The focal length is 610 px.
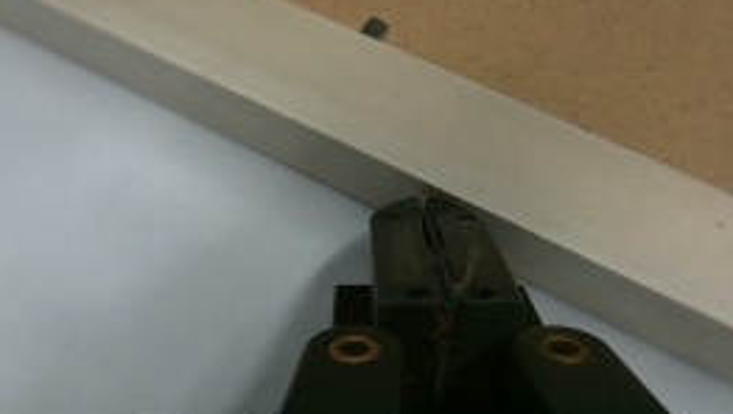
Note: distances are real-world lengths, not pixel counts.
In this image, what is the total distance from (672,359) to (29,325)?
14.0 cm

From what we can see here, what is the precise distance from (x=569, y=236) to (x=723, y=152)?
7.2cm

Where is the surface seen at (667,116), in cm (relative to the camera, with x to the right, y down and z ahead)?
(7.8, -2.4, 15.8)

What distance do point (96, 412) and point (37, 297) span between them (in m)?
0.040

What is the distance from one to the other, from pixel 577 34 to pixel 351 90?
0.264ft

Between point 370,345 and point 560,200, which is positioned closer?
point 370,345

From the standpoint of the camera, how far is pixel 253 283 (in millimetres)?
135

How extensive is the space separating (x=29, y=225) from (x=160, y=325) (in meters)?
0.051

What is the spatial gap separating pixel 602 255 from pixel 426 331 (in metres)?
0.040

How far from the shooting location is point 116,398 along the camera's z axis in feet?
0.389

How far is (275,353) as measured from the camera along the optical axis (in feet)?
0.413

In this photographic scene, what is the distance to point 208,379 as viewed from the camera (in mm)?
121

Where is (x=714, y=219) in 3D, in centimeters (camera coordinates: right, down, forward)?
(6.3, 0.2, 11.0)

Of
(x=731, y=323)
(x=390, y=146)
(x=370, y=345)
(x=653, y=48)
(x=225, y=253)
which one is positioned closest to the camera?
(x=370, y=345)

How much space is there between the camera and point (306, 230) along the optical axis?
0.143 metres

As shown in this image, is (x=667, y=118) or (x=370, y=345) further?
(x=667, y=118)

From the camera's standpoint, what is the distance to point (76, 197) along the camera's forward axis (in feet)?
0.491

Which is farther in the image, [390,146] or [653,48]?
[653,48]

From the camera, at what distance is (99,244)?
0.142 m

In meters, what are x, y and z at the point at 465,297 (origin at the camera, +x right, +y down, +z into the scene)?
(0.013, 0.012, 0.080)

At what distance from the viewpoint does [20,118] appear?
0.539ft

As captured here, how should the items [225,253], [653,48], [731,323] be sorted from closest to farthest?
[731,323] < [225,253] < [653,48]

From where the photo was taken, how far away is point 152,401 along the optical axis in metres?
0.118
